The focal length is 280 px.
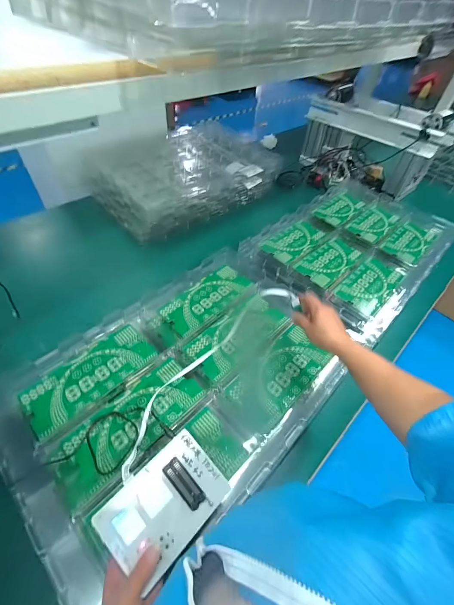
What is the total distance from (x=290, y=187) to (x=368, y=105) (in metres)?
0.467

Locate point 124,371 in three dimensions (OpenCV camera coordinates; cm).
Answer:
(-20.8, 13.8, 55.6)

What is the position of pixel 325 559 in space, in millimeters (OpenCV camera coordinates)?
(70, 184, 198)

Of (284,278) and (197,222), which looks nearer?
(284,278)

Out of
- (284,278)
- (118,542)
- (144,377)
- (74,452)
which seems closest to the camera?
(118,542)

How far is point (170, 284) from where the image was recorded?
72.7 centimetres

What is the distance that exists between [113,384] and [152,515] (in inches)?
9.83

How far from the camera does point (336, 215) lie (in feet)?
3.125

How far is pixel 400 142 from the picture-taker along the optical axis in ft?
3.393

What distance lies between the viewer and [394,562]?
0.177 metres

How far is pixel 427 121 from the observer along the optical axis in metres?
0.970

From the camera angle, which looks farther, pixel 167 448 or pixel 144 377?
pixel 144 377

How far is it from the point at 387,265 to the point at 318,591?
80.2 centimetres

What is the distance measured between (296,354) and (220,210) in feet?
2.227

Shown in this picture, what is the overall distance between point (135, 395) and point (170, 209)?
0.626 metres

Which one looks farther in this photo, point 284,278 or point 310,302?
point 284,278

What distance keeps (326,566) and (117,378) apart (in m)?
0.456

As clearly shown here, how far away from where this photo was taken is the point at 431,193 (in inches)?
49.37

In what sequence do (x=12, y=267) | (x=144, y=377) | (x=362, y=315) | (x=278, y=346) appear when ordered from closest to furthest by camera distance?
(x=144, y=377)
(x=278, y=346)
(x=362, y=315)
(x=12, y=267)

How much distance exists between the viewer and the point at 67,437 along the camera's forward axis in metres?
0.472

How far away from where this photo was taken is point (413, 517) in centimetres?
19.8

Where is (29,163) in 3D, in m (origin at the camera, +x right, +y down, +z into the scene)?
(-0.911, -0.640, 1.269)

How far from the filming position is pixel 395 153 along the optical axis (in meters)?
1.077
